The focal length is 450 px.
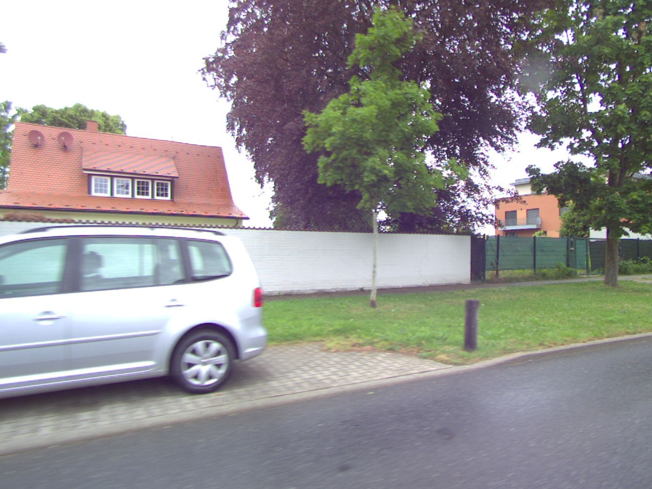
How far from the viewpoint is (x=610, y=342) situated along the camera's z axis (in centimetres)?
719

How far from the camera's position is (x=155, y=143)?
30.5 m

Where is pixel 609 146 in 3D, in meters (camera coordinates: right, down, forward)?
(9.23, -3.05, 14.36)

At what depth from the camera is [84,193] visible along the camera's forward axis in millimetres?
25864

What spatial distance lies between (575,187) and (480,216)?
3268 mm

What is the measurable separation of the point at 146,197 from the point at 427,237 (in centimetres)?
1818

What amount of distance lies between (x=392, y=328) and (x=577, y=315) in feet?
14.0

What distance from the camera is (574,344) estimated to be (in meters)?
6.80

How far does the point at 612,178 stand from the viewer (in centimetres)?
1596

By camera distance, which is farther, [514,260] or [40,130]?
[40,130]

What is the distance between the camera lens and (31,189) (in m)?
24.6

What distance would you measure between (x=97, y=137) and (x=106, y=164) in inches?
126

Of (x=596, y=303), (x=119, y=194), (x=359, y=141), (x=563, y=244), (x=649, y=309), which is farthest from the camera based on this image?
(x=119, y=194)

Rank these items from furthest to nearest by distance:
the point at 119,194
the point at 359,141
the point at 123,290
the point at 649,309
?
the point at 119,194 > the point at 649,309 > the point at 359,141 > the point at 123,290

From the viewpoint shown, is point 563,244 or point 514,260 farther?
point 563,244

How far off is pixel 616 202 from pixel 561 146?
323 centimetres

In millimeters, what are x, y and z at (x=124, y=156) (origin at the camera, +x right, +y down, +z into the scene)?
(-12673, -5302, 28359)

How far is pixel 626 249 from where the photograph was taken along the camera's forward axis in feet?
79.7

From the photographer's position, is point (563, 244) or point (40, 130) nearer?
point (563, 244)

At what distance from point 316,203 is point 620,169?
1062cm

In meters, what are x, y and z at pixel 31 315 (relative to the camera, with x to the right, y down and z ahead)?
(-2.54, 0.59, 3.89)

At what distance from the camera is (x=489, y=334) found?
701 cm

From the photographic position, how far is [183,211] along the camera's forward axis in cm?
2576
